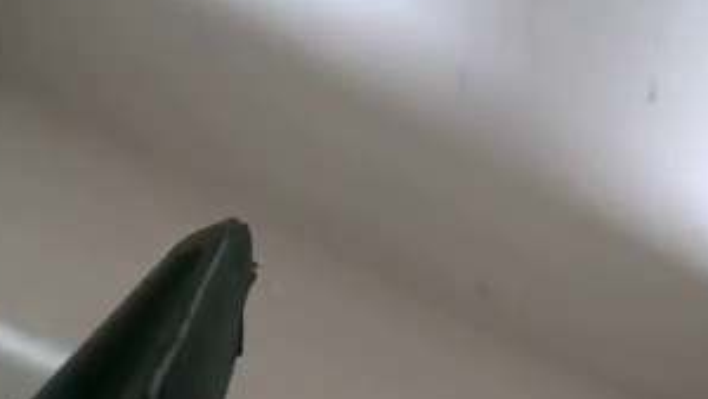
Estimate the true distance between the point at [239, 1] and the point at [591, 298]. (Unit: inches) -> 6.8
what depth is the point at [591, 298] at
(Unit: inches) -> 11.9
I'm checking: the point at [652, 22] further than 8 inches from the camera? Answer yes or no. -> Yes
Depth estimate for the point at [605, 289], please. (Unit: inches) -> 11.8
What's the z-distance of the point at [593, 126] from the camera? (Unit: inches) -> 11.1
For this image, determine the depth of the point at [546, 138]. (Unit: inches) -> 11.2
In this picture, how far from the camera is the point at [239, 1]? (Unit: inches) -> 11.1
